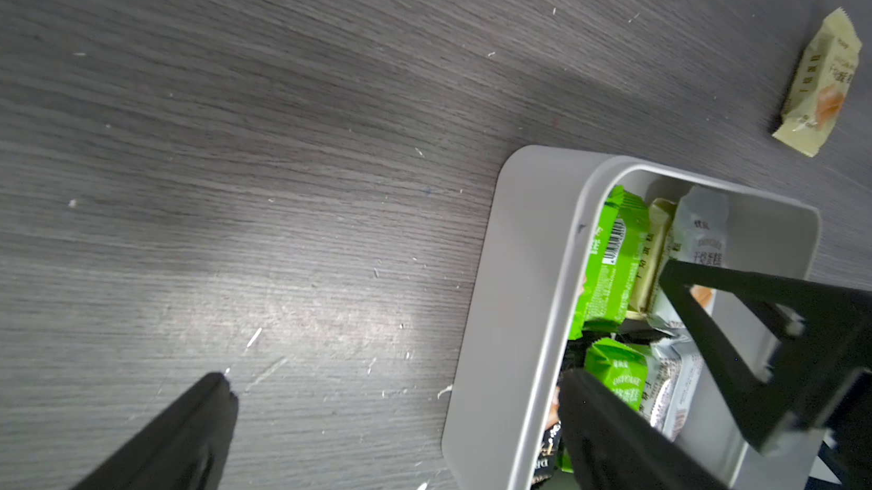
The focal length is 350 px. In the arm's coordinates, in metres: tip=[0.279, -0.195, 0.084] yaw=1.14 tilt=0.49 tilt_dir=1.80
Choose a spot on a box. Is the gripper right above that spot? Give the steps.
Box: pixel (520, 284)
Going straight down, the gripper lands at: (324, 290)
Offset right in the picture ≈ 0.084 m
Offset up in the picture ≈ 0.001 m
Picture right, in the arm's axes = (cos(yaw), sin(yaw)) = (cos(1.14), sin(1.14)) = (0.418, 0.909)
Picture up, in the arm's axes = (-sin(yaw), cos(yaw)) = (-0.909, 0.418)
Move = offset right × picture right + offset up × picture up = 0.084 × (0.418, 0.909) + 0.001 × (-0.909, 0.418) = (0.034, 0.077) m
Goal = tip + move = (0.279, -0.195) + (0.034, 0.077) = (0.313, -0.118) m
Length of the move = √(0.034² + 0.077²) = 0.084 m
Lined up (within 0.02 m)? 0.084 ≥ 0.02, so no
